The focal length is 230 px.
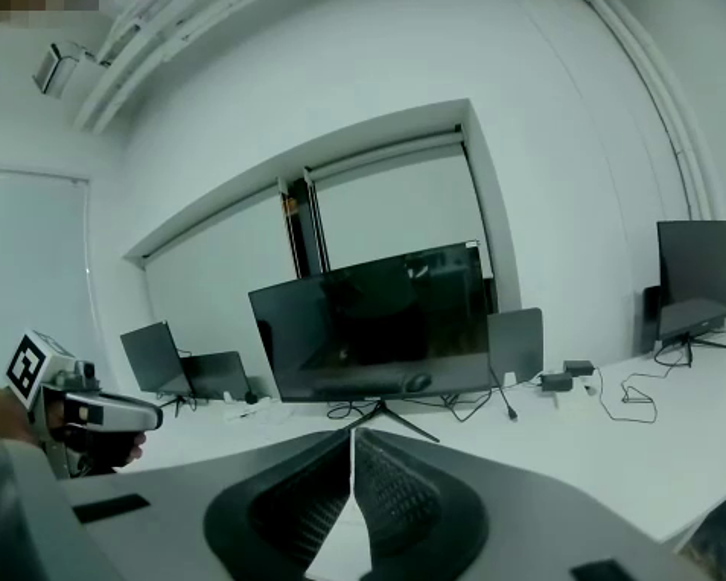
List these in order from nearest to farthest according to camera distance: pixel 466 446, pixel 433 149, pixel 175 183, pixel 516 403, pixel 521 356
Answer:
pixel 466 446 → pixel 516 403 → pixel 521 356 → pixel 433 149 → pixel 175 183

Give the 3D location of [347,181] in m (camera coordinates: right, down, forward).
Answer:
(-0.066, -0.497, 1.020)

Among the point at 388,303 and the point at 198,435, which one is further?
the point at 198,435

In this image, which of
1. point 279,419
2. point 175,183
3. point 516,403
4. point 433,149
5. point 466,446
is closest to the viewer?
point 466,446

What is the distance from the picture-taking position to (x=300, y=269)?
108.4cm

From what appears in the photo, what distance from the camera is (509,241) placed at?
0.719 m

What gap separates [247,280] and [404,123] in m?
1.001

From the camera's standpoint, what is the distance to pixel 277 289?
608 mm

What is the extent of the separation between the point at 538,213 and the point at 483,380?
588 mm

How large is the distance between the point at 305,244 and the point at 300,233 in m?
0.060

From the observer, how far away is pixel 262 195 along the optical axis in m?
1.072

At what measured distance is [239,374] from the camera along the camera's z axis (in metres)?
0.908

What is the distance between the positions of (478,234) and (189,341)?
1696mm

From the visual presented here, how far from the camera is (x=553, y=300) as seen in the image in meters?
0.662

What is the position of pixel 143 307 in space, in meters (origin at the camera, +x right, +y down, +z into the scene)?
(-1.600, 0.079, 1.301)

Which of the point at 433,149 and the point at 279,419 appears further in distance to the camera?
the point at 433,149

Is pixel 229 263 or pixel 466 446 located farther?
pixel 229 263

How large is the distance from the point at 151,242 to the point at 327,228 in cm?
124.4

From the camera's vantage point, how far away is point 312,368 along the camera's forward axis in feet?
2.014

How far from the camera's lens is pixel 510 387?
2.078 ft

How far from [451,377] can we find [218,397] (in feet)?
3.566

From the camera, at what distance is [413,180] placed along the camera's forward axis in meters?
0.956

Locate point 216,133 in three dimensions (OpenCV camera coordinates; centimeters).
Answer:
(-73.3, -83.4, 96.9)
